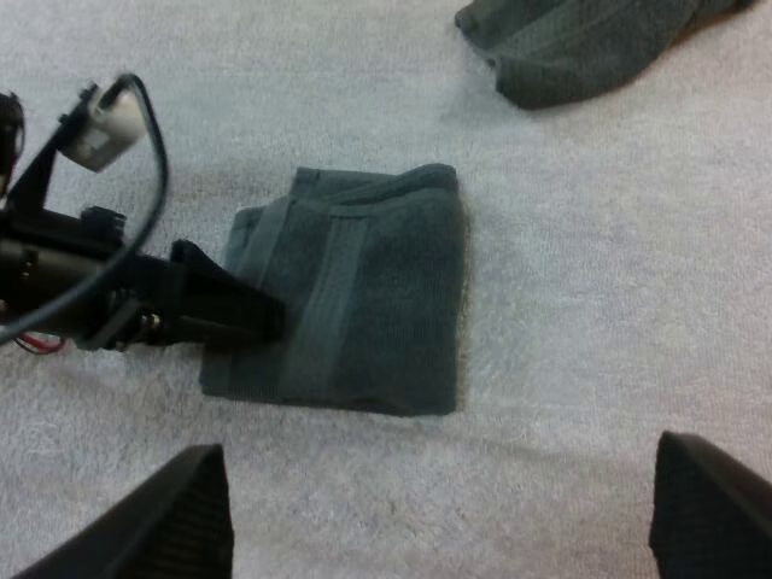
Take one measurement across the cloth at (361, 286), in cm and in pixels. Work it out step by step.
Real size ≈ 14.0 cm
Opposite edges: (244, 280), (460, 292)
Apparent size = sqrt((460 - 244)^2 + (292 - 280)^2) = 216 px
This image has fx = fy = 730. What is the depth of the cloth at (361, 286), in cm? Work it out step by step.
Distance from the camera = focal length * real size / apparent size = 730 * 14.0 / 216 = 47.3 cm
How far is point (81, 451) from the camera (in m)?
0.453
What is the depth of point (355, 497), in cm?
41.4
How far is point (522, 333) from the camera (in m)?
0.432
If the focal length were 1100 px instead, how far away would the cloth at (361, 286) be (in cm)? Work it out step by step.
Distance from the camera = focal length * real size / apparent size = 1100 * 14.0 / 216 = 71.3 cm
